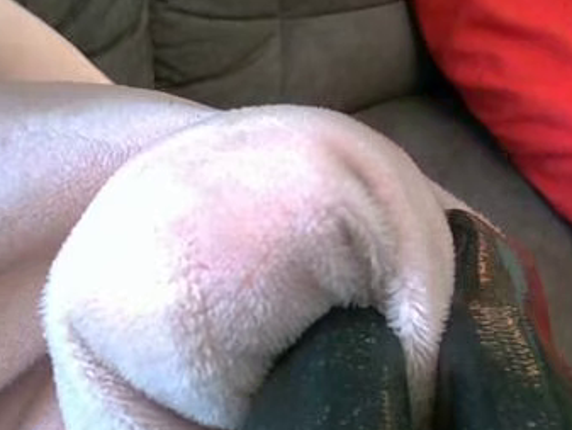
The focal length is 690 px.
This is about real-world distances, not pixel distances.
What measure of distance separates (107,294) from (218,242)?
0.012 metres

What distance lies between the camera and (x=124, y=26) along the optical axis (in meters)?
0.640

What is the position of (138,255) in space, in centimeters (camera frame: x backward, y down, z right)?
(-6.6, 0.4, -1.4)

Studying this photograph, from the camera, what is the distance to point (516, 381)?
0.194 ft

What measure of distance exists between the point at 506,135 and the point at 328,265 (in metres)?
0.788

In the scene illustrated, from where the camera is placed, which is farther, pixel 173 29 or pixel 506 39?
pixel 506 39

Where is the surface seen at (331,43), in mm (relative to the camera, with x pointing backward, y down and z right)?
(-810, -202, 54)

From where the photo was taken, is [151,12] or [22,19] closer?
[22,19]

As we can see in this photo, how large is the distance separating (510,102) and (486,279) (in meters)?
0.775

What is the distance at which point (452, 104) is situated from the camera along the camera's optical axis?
895 mm

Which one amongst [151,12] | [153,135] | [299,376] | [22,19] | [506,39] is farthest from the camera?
[506,39]

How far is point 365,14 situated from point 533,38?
0.205m

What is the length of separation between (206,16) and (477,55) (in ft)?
1.101

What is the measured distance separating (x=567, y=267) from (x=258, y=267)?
695mm

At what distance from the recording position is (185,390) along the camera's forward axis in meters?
0.066

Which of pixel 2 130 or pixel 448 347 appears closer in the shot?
pixel 448 347

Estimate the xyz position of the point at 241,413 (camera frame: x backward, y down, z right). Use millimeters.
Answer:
(-66, 19, -4)

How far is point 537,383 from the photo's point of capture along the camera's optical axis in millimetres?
59

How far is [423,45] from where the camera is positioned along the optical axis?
0.891 metres

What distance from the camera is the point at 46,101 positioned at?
0.107 metres

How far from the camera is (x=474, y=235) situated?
0.080 meters

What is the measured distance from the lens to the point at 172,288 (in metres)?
0.064

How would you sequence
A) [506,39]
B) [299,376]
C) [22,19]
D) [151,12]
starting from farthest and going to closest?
[506,39]
[151,12]
[22,19]
[299,376]
